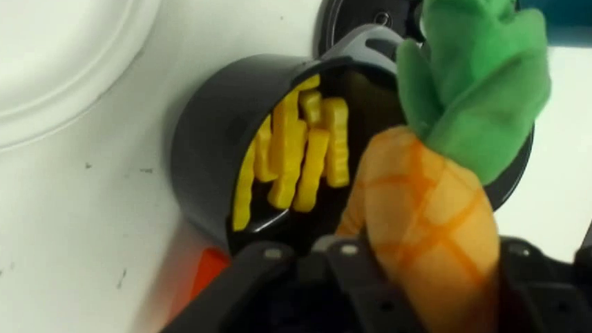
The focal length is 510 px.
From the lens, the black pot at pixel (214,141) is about 8.5in away.
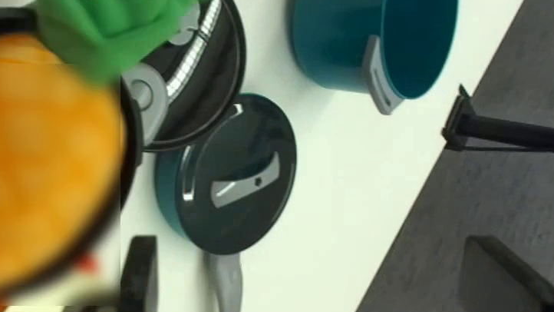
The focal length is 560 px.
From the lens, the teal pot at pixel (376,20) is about 15.0in away.
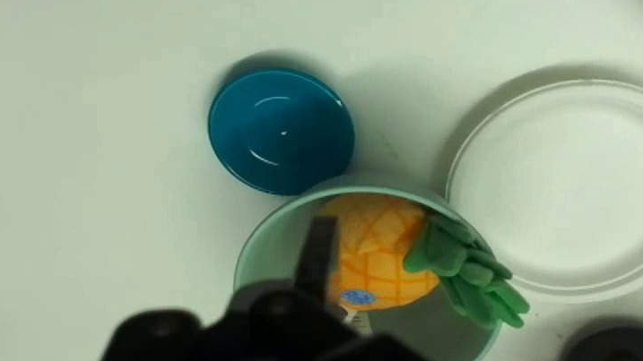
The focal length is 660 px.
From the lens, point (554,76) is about 16.3in away.
